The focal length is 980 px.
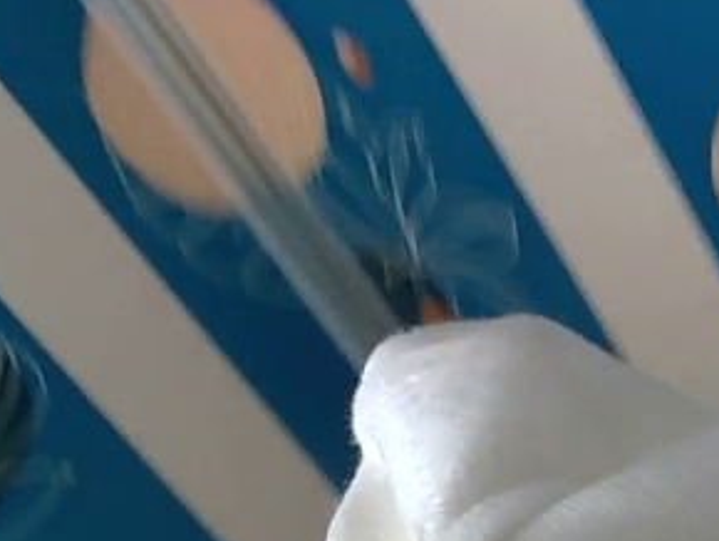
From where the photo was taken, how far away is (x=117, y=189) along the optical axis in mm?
814

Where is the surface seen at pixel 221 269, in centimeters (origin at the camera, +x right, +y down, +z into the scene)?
(-11.8, -0.1, 87.2)

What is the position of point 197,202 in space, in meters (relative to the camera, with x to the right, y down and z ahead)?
(-0.137, -0.059, 0.858)

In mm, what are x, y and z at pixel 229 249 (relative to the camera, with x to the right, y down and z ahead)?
(-113, -19, 878)

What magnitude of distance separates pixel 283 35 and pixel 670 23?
32.8 centimetres

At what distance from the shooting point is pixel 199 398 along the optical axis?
85.2cm

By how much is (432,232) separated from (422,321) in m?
0.127

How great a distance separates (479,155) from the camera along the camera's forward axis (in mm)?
718

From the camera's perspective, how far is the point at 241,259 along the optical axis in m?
0.884

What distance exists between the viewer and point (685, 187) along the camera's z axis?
61.3 cm

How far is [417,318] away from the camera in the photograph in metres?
0.917

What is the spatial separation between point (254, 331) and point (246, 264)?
6.0 cm

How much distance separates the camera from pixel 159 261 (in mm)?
834

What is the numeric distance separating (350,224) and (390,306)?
96 mm

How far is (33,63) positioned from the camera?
2.535 ft

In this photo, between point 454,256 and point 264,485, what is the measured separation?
27.1cm

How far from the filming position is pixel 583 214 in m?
0.687
